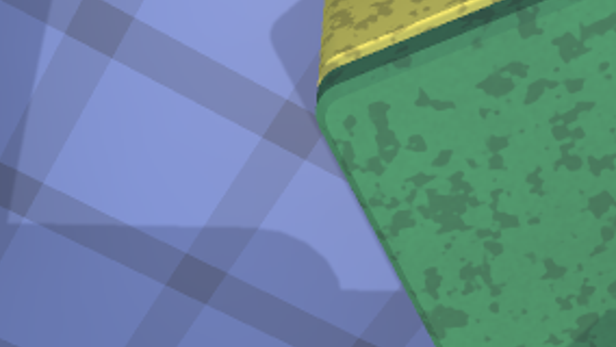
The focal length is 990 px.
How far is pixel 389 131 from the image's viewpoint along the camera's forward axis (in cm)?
9.8

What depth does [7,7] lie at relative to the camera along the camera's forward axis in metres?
0.131

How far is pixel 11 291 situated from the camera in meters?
0.156

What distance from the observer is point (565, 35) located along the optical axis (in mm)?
92

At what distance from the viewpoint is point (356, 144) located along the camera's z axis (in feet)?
0.325

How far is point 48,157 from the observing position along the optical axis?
0.143 m

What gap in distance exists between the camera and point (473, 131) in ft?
0.320
